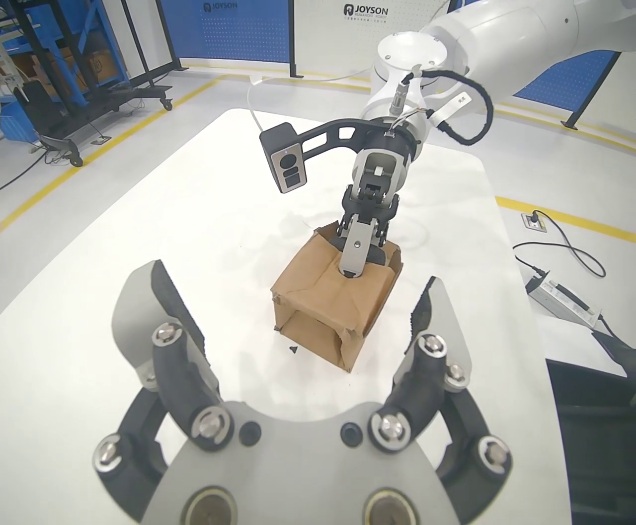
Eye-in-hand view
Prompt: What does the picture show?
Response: A robot arm grips a brown paper bag on a white table, seen from behind another open gripper in a workshop.

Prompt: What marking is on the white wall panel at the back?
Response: The word JOYSON

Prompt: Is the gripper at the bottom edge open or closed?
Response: The gripper at the bottom edge is open.

Prompt: Say the depth of the spot at 77,271. [cm] Round it. Answer in JSON.
Response: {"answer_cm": 27}

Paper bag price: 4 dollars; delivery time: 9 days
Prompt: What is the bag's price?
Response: 4 dollars

Prompt: The spot at 93,198 nearer to the lens than the carton at 329,298? Answer in JSON.
Response: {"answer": false}

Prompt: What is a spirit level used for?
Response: A spirit level is used to check whether a surface is perfectly horizontal or vertical.

